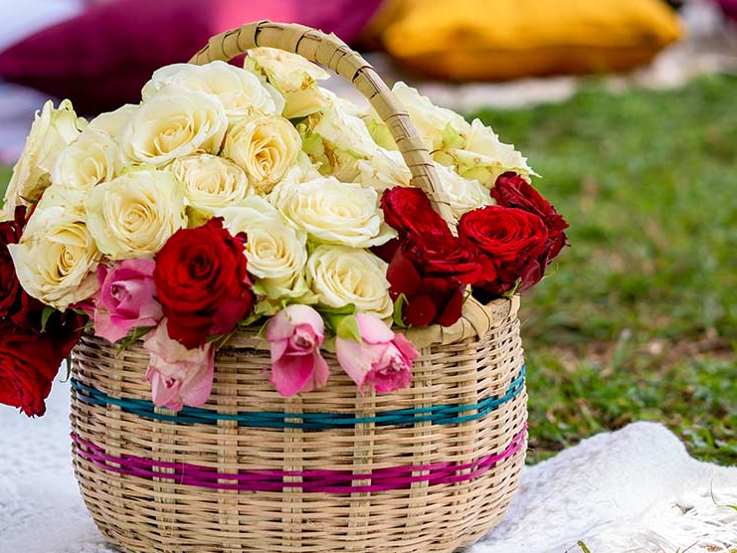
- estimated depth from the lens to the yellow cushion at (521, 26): 307.4 cm
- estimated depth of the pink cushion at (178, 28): 270.6 cm
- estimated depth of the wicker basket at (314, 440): 140.2 cm
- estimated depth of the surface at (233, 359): 139.3 cm
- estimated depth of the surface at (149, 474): 142.2 cm
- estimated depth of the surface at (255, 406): 139.9 cm
